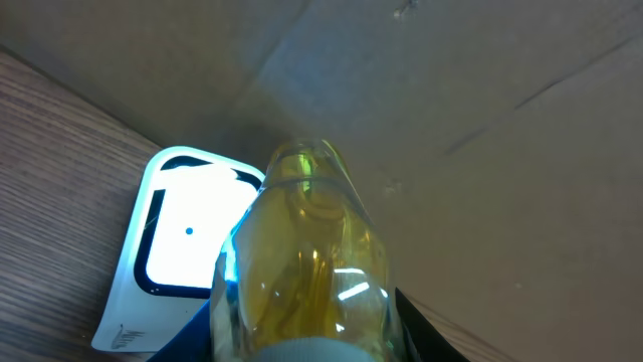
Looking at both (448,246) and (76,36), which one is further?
(448,246)

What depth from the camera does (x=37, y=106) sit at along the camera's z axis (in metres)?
0.257

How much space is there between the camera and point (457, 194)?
27.2 cm

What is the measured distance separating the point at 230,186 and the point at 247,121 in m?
0.075

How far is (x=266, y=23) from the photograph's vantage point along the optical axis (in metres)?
0.209

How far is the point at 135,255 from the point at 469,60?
22.5 cm

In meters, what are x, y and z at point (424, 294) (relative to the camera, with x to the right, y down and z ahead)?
(0.130, 0.141, 0.399)

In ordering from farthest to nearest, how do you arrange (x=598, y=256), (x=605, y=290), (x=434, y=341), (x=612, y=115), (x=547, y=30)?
(x=605, y=290) > (x=598, y=256) > (x=612, y=115) > (x=547, y=30) > (x=434, y=341)

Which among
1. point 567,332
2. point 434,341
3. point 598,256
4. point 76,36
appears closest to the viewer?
point 434,341

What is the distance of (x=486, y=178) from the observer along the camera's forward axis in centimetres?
25.2

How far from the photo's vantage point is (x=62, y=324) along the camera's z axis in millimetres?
203

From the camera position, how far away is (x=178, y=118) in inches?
11.33

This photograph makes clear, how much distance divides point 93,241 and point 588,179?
359 millimetres

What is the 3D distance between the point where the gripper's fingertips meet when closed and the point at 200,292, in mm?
128

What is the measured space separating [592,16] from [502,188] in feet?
0.419

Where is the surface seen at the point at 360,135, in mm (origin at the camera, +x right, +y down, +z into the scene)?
(32, -34, 253)

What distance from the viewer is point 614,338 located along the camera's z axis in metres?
0.365

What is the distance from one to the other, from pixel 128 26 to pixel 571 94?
0.300m

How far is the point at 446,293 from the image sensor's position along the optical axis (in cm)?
38.6

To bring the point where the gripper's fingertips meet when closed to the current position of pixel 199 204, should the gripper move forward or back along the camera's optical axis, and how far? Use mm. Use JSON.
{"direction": "forward", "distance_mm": 111}

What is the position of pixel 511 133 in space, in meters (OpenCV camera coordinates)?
(0.132, -0.031, 0.220)

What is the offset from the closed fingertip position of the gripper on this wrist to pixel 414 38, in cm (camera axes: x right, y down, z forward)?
(5.7, -11.8, 9.8)

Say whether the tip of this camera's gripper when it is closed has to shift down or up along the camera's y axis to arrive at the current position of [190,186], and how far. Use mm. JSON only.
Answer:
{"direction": "up", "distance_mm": 30}

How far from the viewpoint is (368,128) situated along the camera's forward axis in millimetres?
247

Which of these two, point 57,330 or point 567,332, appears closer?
point 57,330
